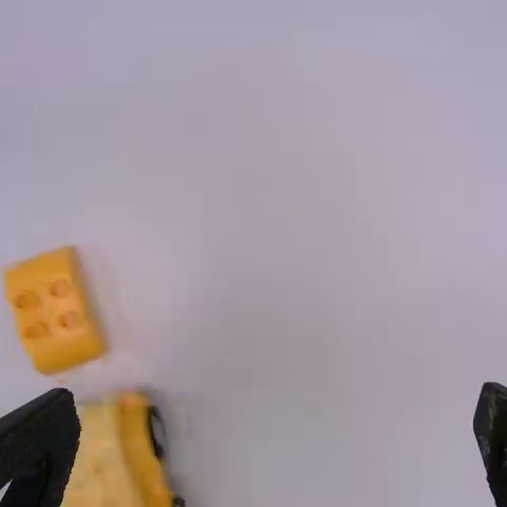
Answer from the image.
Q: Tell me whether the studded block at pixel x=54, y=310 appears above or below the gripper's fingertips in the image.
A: above
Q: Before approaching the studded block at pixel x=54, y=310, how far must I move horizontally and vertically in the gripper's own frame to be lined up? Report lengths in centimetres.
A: 10.3 cm to the left / 3.3 cm down
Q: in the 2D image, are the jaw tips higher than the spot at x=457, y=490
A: yes
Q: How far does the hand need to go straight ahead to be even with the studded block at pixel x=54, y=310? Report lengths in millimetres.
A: 93 mm
